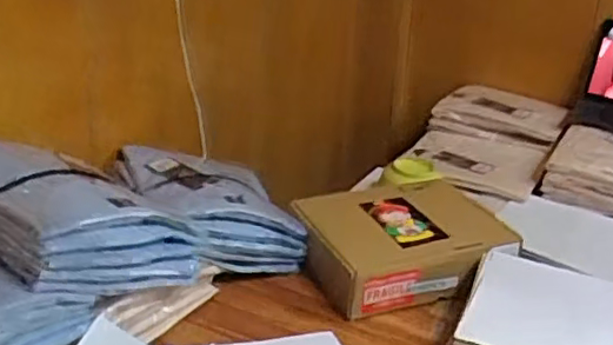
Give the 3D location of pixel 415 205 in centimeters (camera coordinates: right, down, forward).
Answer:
(16.2, 4.8, 105.0)

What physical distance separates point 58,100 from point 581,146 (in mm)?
897

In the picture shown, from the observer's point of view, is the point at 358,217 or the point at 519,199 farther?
the point at 519,199

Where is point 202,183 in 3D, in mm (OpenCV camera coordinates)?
(-140, 14, 984)

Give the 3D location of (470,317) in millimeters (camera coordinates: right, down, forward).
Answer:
(184, 162, 799)

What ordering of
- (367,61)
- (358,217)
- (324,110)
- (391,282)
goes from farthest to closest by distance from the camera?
1. (324,110)
2. (367,61)
3. (358,217)
4. (391,282)

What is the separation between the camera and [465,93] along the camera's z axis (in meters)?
1.506

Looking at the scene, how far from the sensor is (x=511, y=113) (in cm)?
143.4

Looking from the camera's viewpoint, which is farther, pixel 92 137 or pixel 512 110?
pixel 512 110

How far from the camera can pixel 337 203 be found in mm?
1030

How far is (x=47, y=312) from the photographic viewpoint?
2.251ft

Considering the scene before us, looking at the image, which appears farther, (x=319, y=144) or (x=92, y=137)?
(x=319, y=144)

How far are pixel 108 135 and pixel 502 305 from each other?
785 mm

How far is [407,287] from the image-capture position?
91.2 centimetres

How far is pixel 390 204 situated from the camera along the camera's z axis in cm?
102.2

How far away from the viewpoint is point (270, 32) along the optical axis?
1.486m

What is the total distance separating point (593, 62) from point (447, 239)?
2.333 feet

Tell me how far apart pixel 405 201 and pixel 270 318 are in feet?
0.916

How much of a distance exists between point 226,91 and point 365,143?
17.67 inches

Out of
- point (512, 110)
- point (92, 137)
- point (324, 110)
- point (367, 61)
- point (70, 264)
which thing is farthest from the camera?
point (324, 110)

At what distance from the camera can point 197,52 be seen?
154.2 centimetres

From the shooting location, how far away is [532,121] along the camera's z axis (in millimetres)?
1427

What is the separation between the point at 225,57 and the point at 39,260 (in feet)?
3.155
